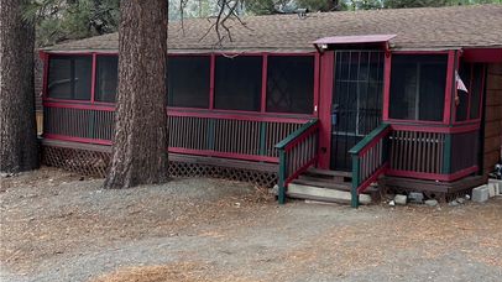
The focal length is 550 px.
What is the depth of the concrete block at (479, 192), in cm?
818.0
